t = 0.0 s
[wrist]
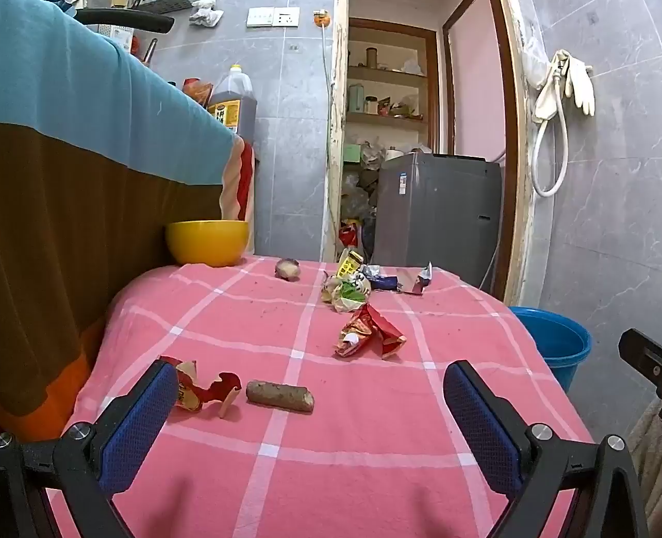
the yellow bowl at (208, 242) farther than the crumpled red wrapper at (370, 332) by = 0.174 metres
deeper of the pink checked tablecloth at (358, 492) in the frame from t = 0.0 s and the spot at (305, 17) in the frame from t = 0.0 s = The spot at (305, 17) in the frame from t = 0.0 s
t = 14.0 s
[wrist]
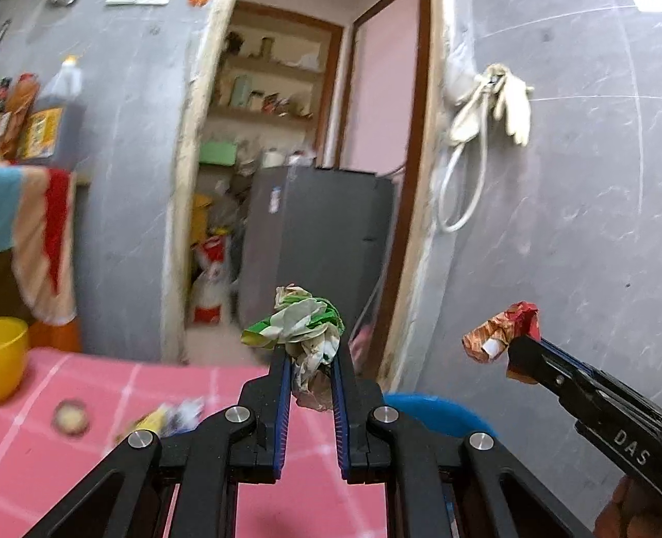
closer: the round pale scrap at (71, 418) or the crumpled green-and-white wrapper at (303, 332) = The crumpled green-and-white wrapper
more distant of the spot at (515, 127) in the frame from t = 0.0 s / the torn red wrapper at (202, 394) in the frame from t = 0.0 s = The spot at (515, 127) in the frame from t = 0.0 s
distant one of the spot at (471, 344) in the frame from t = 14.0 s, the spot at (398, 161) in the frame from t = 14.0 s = The spot at (398, 161) in the frame from t = 14.0 s
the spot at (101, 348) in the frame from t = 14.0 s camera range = 0.635 metres
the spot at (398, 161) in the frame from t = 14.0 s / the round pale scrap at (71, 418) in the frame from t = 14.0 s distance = 1.420 metres
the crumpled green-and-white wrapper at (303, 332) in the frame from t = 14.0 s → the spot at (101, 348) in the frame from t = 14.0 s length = 0.802 metres
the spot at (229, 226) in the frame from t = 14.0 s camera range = 1.698 metres
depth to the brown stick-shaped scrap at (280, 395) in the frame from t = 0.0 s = 0.177 metres
